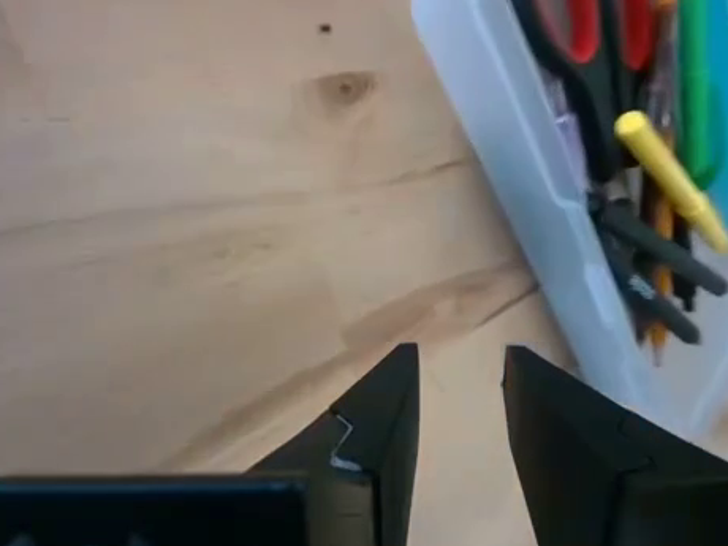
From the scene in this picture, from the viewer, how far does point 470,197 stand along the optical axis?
7.01 inches

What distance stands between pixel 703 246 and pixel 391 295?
198 millimetres

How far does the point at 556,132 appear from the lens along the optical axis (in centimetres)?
14.8

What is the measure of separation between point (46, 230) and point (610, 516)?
0.368ft

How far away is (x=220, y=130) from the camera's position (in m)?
0.13

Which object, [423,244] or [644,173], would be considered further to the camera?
[644,173]

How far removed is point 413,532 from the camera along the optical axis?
6.95 inches

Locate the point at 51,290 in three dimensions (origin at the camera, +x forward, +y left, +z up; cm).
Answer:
(11.0, 6.3, -0.4)

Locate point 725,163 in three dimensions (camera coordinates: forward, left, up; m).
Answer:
(0.240, -0.182, 0.055)

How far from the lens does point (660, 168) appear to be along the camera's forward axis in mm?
197

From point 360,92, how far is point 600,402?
0.362 feet

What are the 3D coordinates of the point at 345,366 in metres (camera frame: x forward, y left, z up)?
(0.154, 0.005, -0.028)

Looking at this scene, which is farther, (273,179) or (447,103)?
(447,103)

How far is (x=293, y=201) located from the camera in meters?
0.14

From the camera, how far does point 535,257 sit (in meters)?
0.18

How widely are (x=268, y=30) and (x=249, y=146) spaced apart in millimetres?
30

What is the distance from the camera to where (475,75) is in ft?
0.48

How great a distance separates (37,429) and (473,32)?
0.14 meters

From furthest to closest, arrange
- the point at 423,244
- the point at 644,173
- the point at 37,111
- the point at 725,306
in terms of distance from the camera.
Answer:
the point at 725,306, the point at 644,173, the point at 423,244, the point at 37,111

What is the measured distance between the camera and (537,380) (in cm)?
8.3

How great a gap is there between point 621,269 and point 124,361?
18.2cm

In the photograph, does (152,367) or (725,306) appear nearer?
(152,367)

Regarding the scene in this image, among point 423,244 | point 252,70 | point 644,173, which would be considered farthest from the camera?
point 644,173
